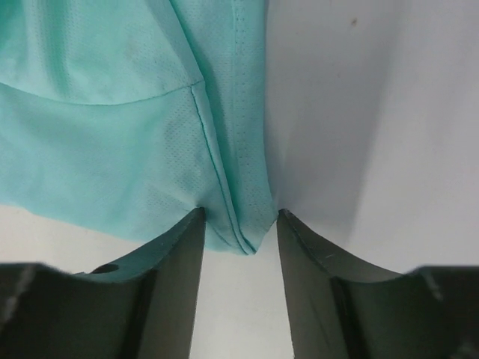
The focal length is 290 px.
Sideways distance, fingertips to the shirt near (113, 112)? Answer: Left 6.4 cm.
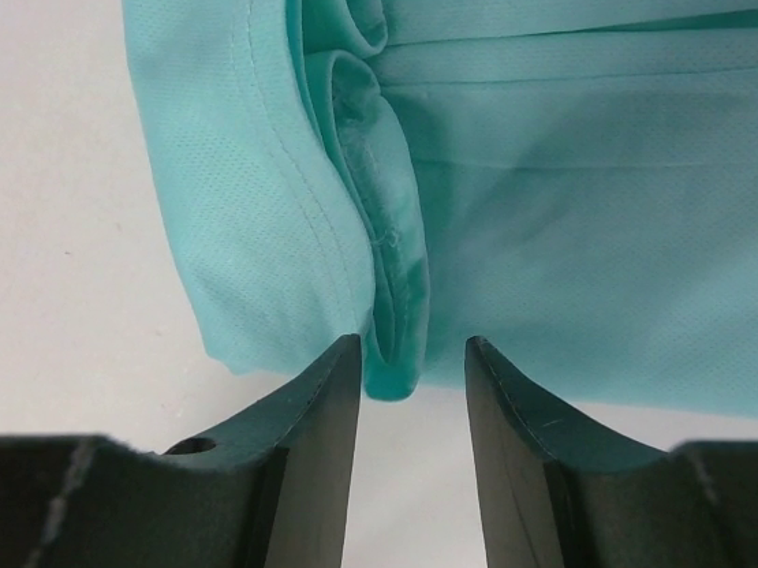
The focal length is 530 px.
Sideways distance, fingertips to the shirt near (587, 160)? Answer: Right 5.0 cm.
